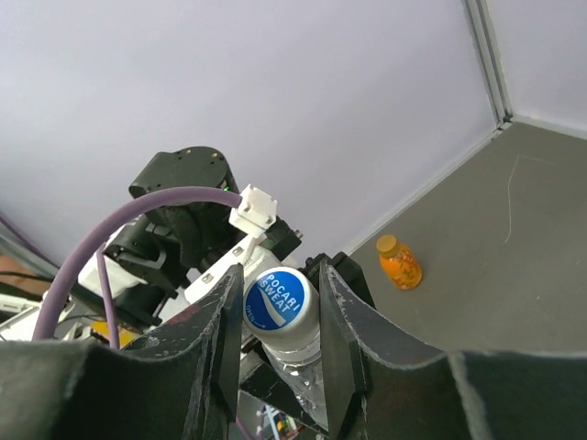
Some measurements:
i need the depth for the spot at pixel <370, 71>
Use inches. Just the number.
29.6
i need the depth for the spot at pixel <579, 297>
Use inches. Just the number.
21.2
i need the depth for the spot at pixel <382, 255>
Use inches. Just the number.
26.3
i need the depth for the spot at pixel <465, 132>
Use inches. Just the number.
35.6
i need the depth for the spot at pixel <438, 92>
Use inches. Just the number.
32.6
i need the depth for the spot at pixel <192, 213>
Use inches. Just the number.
8.7
